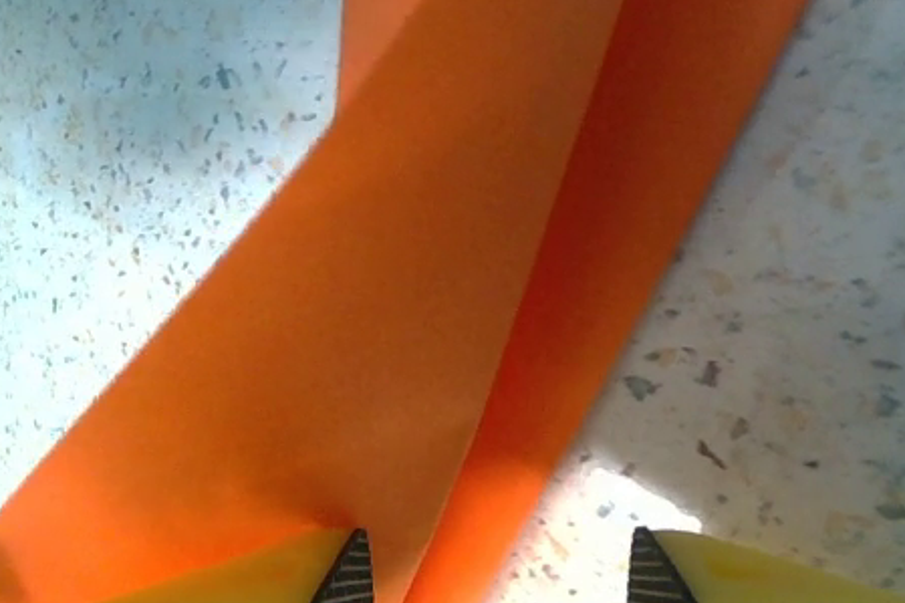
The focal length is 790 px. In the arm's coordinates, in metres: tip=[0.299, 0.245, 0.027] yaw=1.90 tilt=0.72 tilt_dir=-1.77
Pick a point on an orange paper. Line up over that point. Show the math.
Orange paper: at (569, 25)
Going straight down, the gripper lands at: (591, 507)
Error right in the image ≈ 0.006 m, after correcting for the viewing angle (in raw pixels, the point is left of the landing spot)
Error up in the image ≈ 0.062 m
Image right, in the arm's axes = (cos(yaw), sin(yaw)) = (cos(1.90), sin(1.90)) = (-0.323, 0.946)
Image up, in the arm's axes = (-sin(yaw), cos(yaw)) = (-0.946, -0.323)
Move = error right × image right + error up × image up = 0.006 × (-0.323, 0.946) + 0.062 × (-0.946, -0.323) = (-0.061, -0.014) m
Target = tip + move = (0.299, 0.245) + (-0.061, -0.014) = (0.238, 0.231) m
Length of the move = √((-0.061)² + (-0.014)²) = 0.063 m
Lined up to begin with (within 0.02 m)? 0.063 ≥ 0.02, so no
